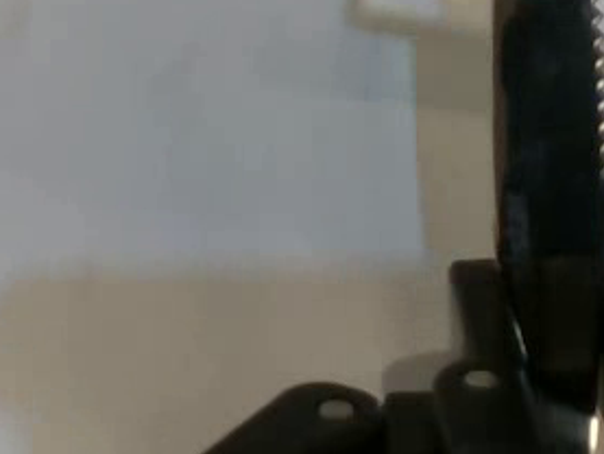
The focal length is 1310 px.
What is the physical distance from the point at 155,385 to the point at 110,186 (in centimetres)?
3.7

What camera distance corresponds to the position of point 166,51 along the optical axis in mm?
236

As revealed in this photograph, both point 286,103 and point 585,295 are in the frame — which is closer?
point 585,295

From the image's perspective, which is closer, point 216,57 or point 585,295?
point 585,295

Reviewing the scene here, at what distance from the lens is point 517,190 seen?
0.537 ft

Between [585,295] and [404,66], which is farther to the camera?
[404,66]

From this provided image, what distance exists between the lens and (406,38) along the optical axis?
230mm

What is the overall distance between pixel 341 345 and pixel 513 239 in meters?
0.075

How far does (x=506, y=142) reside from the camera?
6.41 inches

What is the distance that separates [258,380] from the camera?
0.239 m

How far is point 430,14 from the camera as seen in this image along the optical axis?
216 mm

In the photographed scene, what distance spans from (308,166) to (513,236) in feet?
0.242

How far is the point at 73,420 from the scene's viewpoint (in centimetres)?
24.4

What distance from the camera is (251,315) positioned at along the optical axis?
238 millimetres

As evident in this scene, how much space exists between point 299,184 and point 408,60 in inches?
1.16

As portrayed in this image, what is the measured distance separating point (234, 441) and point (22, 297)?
12.2cm

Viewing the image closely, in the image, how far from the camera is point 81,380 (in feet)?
0.798

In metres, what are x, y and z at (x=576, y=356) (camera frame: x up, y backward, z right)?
(-0.016, -0.168, 0.034)

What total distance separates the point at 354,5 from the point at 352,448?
4.63 inches

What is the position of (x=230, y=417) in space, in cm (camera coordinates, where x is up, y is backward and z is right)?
(-3.4, -24.0, -1.3)

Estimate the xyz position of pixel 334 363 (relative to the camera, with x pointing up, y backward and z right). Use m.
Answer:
(-0.024, -0.237, 0.006)
